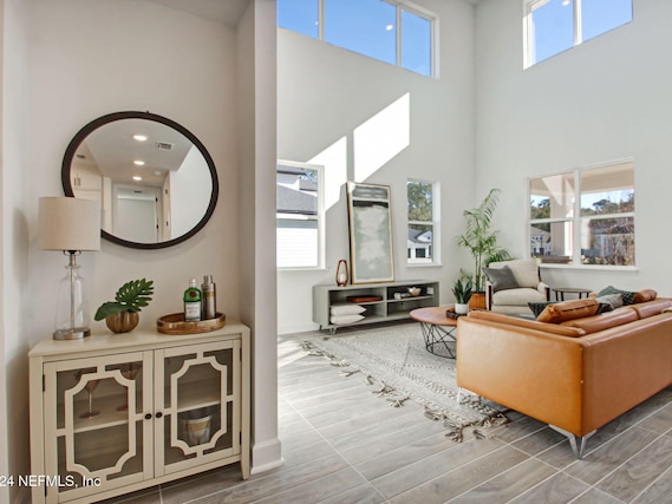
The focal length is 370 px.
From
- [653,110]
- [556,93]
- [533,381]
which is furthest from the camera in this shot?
[556,93]

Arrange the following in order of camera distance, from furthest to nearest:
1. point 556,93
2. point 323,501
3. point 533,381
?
1. point 556,93
2. point 533,381
3. point 323,501

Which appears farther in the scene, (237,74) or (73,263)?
(237,74)

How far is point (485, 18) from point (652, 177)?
4.14m

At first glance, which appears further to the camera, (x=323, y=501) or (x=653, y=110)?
(x=653, y=110)

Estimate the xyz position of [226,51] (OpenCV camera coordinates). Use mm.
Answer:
(-652, -1199, 2233)

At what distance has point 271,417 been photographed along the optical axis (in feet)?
6.54

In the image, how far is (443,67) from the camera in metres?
6.50

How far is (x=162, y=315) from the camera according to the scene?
2.08 m

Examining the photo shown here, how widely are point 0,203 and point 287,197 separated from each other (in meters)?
3.70

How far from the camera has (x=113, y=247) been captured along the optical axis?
1.98 m

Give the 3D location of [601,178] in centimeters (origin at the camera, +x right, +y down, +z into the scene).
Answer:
(385, -106, 522)

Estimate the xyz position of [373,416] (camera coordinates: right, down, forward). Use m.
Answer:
(0.26, 1.13, 2.54)

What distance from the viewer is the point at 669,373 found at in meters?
2.59

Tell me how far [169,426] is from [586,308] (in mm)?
2444

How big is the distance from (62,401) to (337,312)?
11.4 ft

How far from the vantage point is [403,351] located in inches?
159

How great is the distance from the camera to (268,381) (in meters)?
1.98

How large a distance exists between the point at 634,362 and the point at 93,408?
2.97 metres

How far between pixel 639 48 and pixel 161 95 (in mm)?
5966

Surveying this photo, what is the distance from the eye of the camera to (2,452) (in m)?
1.50

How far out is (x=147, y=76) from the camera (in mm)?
2053

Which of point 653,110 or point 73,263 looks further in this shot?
point 653,110
